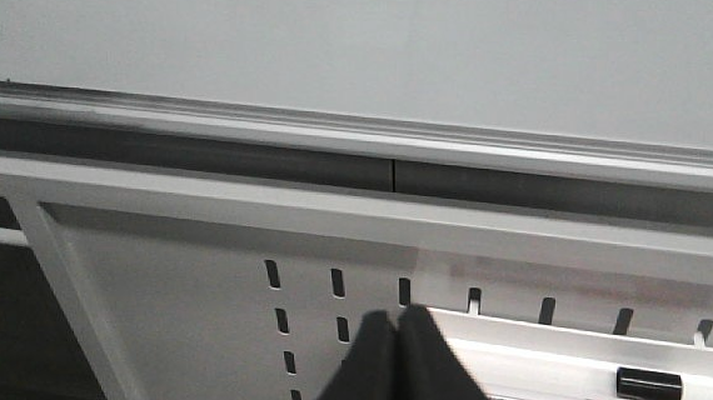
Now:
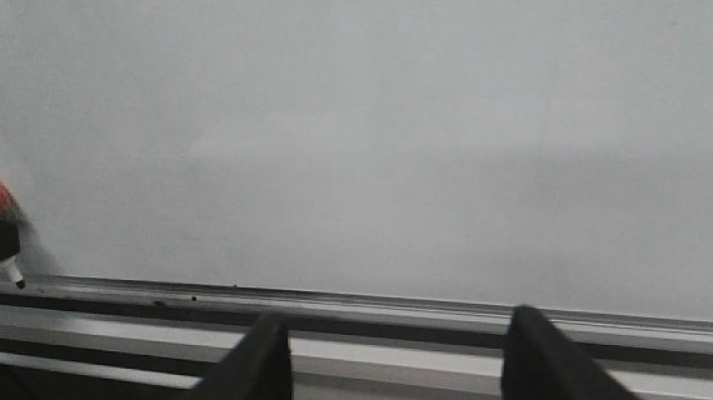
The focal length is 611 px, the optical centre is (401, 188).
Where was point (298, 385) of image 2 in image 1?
[94, 232]
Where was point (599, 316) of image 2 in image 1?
[449, 131]
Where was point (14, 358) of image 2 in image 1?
out of view
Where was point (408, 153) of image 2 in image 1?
out of view
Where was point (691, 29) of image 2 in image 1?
out of view
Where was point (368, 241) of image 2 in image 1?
[182, 15]
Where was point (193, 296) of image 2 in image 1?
out of view
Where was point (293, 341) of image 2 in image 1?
[87, 169]
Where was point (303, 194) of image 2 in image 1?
out of view
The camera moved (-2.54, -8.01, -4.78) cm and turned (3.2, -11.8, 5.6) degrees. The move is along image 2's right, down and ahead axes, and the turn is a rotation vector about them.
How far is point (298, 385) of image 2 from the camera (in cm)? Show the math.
In image 1: (94, 232)
Lens distortion: small
With the camera's turn undone = (94, 232) rotated by (-3.2, 11.8, -5.6) degrees = (244, 284)
Disparity in y = 284 - 385 = -101 px
Pixels from centre = 284 - 188 = 96 px
Depth = (focal length · move down - pixels from centre · move ahead) / disparity = (611 · (-8.01) - 96 · (-4.78)) / (-101) = (-4894.11 - (-458.88)) / (-101) = -4435.23 / (-101) = 43.9 cm
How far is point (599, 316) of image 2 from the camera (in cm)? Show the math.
In image 1: (449, 131)
Lens distortion: small
With the camera's turn undone = (449, 131) rotated by (-3.2, 11.8, -5.6) degrees = (575, 153)
Disparity in y = 153 - 316 = -163 px
Pixels from centre = 153 - 188 = -35 px
Depth = (focal length · move down - pixels from centre · move ahead) / disparity = (611 · (-8.01) - (-35) · (-4.78)) / (-163) = (-4894.11 - 167.3) / (-163) = -5061.41 / (-163) = 31.1 cm
